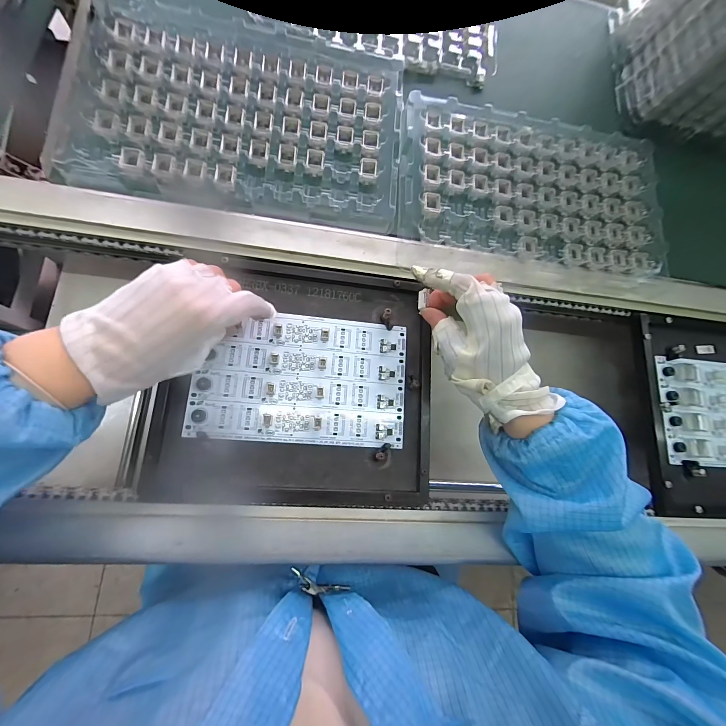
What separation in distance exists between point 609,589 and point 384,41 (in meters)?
0.62

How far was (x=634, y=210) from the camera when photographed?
407 mm

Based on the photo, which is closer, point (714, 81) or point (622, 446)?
point (622, 446)

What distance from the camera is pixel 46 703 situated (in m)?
0.17

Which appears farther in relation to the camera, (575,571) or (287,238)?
(287,238)

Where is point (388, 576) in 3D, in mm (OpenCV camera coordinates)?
(27, 226, 342)

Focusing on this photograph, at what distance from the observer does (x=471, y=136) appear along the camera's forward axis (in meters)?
0.38

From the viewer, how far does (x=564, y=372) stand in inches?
20.63

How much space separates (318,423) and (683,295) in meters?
0.65

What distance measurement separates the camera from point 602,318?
17.05 inches

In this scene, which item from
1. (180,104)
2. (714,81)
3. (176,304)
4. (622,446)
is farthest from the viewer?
(714,81)

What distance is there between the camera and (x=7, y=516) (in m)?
0.25

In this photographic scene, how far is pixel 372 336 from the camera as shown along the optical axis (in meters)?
0.34

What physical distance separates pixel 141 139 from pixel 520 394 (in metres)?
0.44

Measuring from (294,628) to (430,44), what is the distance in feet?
2.08

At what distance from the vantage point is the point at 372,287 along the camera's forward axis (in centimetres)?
35.6

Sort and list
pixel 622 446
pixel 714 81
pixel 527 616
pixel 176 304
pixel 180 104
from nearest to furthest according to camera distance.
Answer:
1. pixel 176 304
2. pixel 622 446
3. pixel 527 616
4. pixel 180 104
5. pixel 714 81

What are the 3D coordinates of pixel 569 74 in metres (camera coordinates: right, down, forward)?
(0.292, -0.408, 0.456)

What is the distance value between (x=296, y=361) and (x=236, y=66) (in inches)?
13.27

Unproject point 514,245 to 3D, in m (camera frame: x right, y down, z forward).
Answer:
(0.176, -0.137, 0.375)

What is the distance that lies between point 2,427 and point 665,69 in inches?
28.90

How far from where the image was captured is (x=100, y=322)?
21.2 centimetres

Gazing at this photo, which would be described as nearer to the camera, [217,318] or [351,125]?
[217,318]
